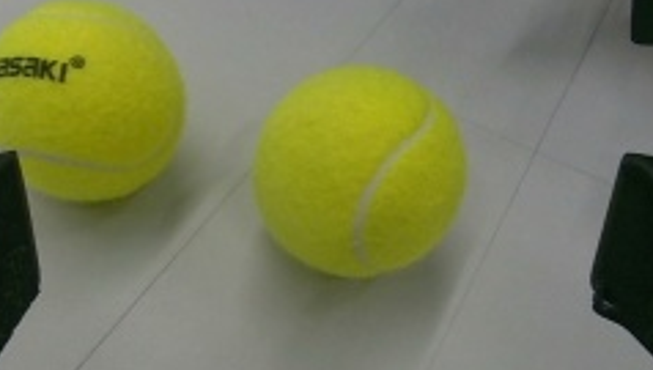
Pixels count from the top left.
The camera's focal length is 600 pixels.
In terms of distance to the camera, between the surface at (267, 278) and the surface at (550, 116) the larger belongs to the surface at (550, 116).
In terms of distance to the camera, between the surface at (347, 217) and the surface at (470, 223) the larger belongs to the surface at (470, 223).
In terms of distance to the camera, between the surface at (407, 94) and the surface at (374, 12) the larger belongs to the surface at (374, 12).
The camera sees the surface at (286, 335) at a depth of 7.4 inches.
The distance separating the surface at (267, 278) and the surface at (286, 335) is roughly 0.9 inches.
